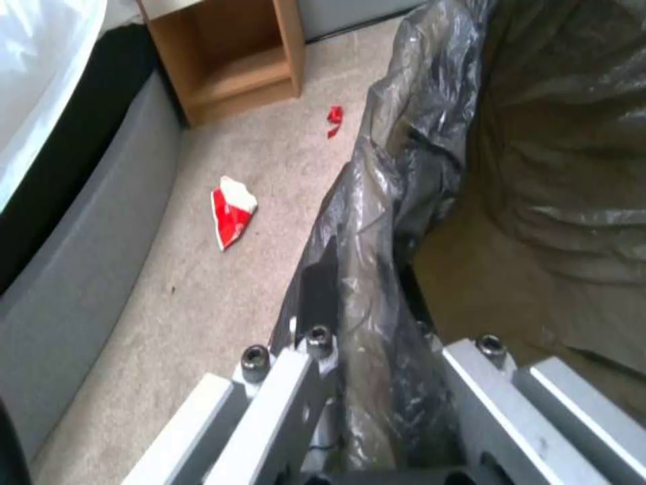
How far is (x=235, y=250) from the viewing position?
0.77 metres

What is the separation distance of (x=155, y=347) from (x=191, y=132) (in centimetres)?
65.7

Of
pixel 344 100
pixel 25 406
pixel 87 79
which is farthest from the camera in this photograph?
pixel 344 100

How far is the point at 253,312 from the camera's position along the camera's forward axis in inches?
25.78

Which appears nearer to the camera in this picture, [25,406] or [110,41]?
[25,406]

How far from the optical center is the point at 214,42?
127.6 centimetres

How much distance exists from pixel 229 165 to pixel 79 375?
0.53 meters

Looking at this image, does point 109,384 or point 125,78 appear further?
point 125,78

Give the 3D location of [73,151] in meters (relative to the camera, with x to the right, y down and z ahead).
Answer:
(-0.526, -0.147, 0.688)

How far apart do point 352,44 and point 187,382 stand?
101.8 cm

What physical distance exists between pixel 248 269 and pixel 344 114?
46.5 cm

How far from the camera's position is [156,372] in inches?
24.87

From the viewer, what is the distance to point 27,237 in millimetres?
593

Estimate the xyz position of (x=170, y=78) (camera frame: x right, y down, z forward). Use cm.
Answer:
(-50.7, -41.3, 109.4)

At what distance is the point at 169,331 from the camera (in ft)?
2.23

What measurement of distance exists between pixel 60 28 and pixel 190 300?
0.46m

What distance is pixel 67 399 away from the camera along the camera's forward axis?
62.3 centimetres

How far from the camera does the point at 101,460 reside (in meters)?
0.55

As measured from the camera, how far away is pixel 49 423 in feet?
1.95

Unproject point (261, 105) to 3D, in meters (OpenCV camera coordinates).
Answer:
(-0.210, -0.354, 1.125)

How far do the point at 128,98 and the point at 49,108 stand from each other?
28.5cm

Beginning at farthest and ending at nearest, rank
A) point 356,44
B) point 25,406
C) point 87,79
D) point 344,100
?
point 356,44 → point 344,100 → point 87,79 → point 25,406
